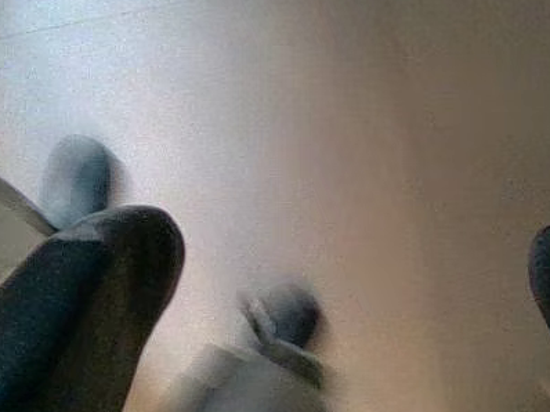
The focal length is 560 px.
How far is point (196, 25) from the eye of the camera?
61.1cm

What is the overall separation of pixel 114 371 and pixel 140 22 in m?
0.597

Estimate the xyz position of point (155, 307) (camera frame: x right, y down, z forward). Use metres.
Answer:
(-0.020, 0.017, 0.095)

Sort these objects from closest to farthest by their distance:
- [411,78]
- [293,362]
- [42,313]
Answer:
1. [42,313]
2. [293,362]
3. [411,78]

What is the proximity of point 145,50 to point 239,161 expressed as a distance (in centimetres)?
15.9

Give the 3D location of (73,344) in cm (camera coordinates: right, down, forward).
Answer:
(-2.2, 1.5, 6.4)

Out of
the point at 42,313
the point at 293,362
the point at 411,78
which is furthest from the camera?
the point at 411,78

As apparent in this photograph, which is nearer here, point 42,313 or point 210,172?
point 42,313

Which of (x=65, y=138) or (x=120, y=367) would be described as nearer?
(x=120, y=367)

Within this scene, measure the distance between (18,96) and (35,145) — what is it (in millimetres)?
58

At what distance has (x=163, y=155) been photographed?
2.040 feet

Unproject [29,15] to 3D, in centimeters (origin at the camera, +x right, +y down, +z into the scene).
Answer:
(-26.9, -21.0, 63.0)

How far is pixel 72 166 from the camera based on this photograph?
624 mm

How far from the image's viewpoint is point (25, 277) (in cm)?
7.0

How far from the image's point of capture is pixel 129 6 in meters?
0.619

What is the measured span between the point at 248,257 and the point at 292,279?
2.14 inches

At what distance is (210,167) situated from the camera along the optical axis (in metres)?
0.618

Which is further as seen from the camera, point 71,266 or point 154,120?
point 154,120

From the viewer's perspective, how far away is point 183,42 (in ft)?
2.012

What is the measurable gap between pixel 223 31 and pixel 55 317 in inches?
22.88

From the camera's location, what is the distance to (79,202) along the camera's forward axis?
1.845ft

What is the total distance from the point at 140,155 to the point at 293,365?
0.390 m

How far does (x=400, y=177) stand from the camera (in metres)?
0.598
